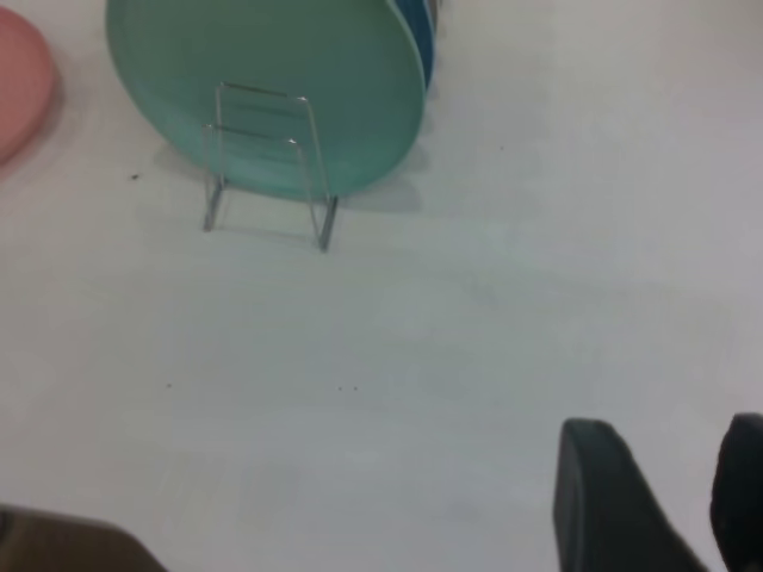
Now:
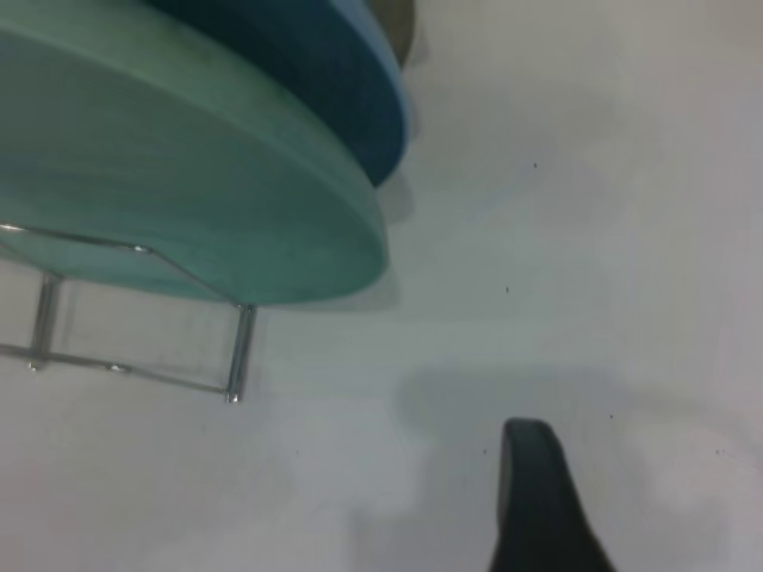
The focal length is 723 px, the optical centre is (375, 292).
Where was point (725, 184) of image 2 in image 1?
[616, 158]
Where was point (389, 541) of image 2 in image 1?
[418, 328]
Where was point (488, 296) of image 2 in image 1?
[477, 207]
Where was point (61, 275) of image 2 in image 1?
[225, 183]
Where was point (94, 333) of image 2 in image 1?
[241, 215]
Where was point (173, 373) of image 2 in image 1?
[287, 237]
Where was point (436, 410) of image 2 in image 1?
[447, 262]
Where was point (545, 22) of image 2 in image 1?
[507, 80]
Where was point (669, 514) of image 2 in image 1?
[592, 320]
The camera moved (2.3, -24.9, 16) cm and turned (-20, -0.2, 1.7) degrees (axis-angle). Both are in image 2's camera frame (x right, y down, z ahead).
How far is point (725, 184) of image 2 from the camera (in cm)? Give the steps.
Match in image 1: (616, 158)
Lens distortion: small
Corrected for the turn = (616, 158) rotated by (20, 0.2, -1.7) degrees = (645, -143)
Parallax in y = -143 - 184 = -327 px
Pixels from centre = -143 - 292 = -435 px
Depth = (focal length * move down - pixels from centre * move ahead) / parallax = (723 * (-24.9) - (-435) * 16) / (-327) = (-18002.7 - (-6960)) / (-327) = -11042.7 / (-327) = 33.8 cm
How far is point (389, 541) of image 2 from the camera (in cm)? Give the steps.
Match in image 1: (418, 328)
Lens distortion: small
Corrected for the turn = (418, 328) rotated by (20, 0.2, -1.7) degrees = (420, 67)
Parallax in y = 67 - 541 = -474 px
Pixels from centre = 67 - 292 = -225 px
Depth = (focal length * move down - pixels from centre * move ahead) / parallax = (723 * (-24.9) - (-225) * 16) / (-474) = (-18002.7 - (-3600)) / (-474) = -14402.7 / (-474) = 30.4 cm
